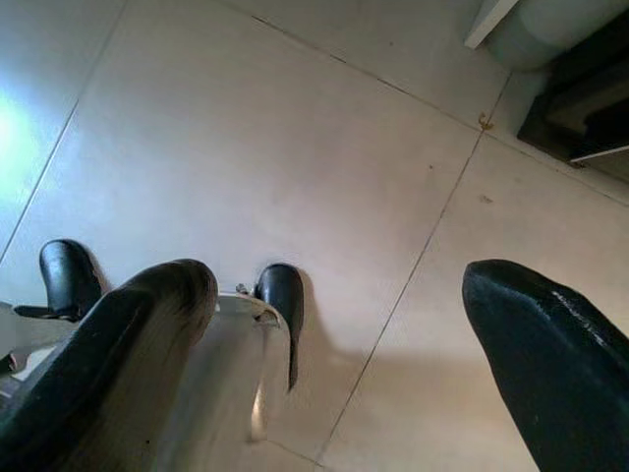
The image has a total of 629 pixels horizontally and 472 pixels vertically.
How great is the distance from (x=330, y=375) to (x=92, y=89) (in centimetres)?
57.5

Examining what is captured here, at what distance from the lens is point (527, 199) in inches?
23.88

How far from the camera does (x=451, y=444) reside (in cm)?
62.8

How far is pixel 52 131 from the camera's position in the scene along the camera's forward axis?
2.009 ft

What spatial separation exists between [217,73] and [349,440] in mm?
606

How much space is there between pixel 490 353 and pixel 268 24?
625mm

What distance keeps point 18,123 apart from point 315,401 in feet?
2.090

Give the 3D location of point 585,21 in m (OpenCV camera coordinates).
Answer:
(0.322, -0.254, 0.462)

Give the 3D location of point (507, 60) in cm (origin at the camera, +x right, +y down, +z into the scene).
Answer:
(29.7, -26.6, 59.5)

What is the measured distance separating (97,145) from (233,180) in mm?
217

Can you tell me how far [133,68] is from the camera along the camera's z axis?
0.600m

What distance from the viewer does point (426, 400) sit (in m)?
0.624

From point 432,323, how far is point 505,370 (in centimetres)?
56.4

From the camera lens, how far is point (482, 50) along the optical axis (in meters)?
0.598

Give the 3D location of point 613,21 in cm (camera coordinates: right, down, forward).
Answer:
(35.9, -25.6, 46.7)

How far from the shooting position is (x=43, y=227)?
2.031 feet

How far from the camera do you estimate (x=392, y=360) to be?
2.040 feet

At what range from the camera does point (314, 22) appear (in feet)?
1.958
